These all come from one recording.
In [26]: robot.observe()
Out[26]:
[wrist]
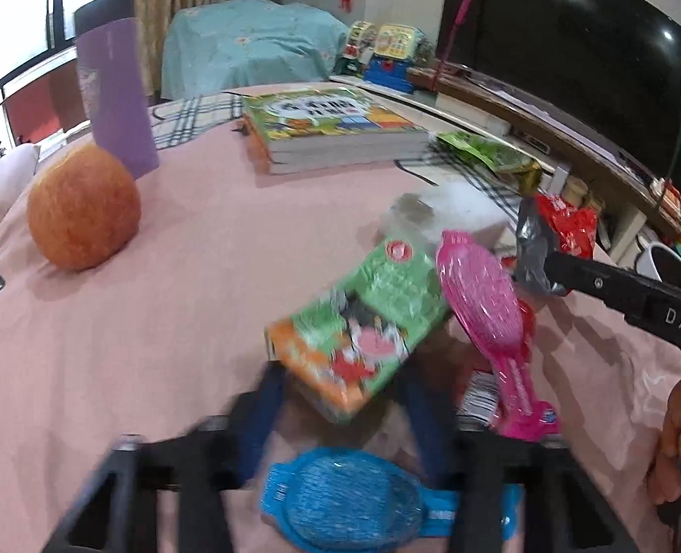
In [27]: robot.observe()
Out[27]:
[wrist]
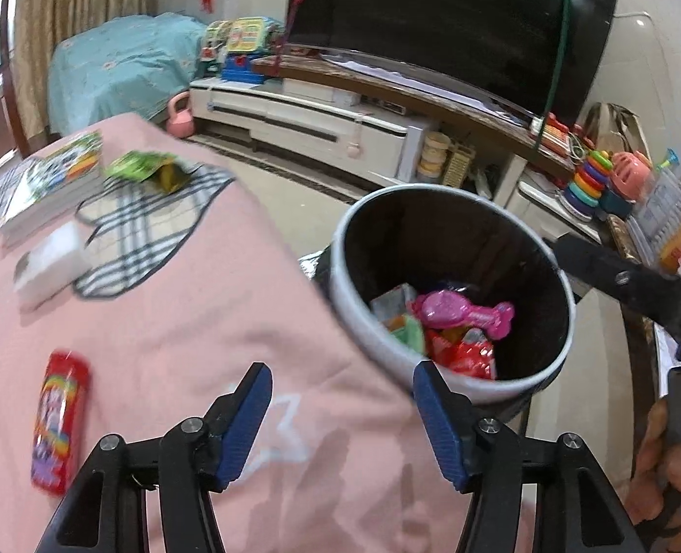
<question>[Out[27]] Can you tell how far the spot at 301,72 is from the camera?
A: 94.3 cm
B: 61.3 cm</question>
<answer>A</answer>
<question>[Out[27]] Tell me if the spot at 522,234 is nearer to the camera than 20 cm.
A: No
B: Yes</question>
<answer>A</answer>
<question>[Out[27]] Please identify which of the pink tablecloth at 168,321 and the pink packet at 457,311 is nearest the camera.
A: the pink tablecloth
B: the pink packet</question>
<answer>A</answer>
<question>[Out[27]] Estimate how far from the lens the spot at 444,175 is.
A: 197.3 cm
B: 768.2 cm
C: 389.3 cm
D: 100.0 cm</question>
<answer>D</answer>
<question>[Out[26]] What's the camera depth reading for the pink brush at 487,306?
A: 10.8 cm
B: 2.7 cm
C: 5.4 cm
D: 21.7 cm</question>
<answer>A</answer>
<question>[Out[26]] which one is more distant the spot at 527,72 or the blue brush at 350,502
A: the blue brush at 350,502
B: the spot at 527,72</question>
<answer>B</answer>
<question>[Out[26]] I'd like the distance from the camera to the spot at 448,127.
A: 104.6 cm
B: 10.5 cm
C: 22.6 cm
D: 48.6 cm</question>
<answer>A</answer>
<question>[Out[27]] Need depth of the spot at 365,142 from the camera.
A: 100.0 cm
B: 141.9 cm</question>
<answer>A</answer>
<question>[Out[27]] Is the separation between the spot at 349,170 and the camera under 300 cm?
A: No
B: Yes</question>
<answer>B</answer>
